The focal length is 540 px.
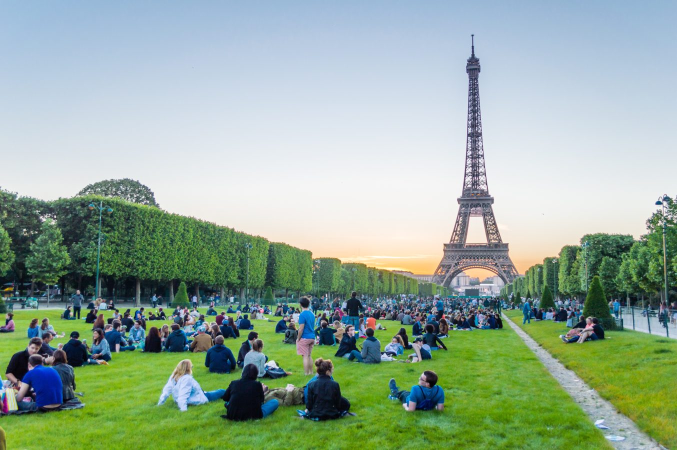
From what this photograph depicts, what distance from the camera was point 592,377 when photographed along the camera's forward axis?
48.0 ft

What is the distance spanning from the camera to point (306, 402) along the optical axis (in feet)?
32.2

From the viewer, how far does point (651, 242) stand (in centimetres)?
4144

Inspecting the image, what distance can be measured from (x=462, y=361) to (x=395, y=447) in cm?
955

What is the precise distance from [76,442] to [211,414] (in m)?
2.30

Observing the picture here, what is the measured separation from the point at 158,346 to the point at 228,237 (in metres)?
42.8

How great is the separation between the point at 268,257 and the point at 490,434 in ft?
212

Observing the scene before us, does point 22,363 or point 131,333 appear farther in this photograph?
point 131,333

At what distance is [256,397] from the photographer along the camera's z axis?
9359 mm

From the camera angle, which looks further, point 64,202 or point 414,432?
point 64,202

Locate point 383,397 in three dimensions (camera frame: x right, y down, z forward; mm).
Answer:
(936, 3612, 11211)

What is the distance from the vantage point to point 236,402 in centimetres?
926

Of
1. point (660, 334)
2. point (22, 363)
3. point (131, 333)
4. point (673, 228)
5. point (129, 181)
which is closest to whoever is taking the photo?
point (22, 363)

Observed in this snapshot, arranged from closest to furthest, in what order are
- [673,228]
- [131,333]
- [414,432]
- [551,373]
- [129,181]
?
[414,432] < [551,373] < [131,333] < [673,228] < [129,181]

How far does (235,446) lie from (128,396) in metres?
4.31

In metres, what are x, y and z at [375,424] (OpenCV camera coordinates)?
(0.64, 3.41, 9.16)

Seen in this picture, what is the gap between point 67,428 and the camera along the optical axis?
8.64 m

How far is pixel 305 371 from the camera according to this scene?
535 inches

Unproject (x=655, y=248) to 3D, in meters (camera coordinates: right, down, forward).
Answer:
(23.78, 1.78, 40.19)

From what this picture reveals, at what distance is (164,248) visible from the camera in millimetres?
50781

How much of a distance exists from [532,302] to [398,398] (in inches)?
2421

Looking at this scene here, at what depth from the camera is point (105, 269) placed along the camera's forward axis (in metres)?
45.3

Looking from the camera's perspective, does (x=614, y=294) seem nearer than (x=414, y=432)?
No
